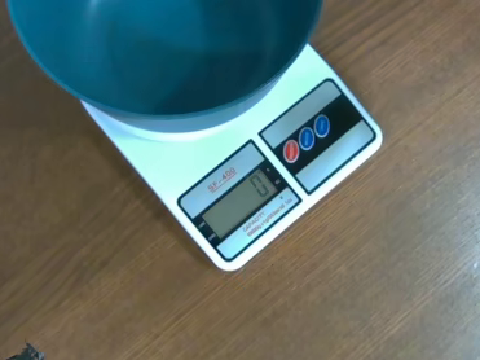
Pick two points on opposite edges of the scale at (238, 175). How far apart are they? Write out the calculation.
Real span ≈ 15.3 cm
Edges: (155, 191), (319, 55)
Span in pixels = √((319 − 155)² + (191 − 55)²) = 213 px
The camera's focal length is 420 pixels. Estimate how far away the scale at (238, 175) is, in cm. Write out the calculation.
Depth = focal length × real span ÷ span in pixels = 420 × 15.3 ÷ 213 = 30.2 cm
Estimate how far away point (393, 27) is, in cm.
33.2
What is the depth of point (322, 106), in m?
0.298
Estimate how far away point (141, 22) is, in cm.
28.3
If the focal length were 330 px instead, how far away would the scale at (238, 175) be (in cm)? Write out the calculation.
Depth = focal length × real span ÷ span in pixels = 330 × 15.3 ÷ 213 = 23.7 cm
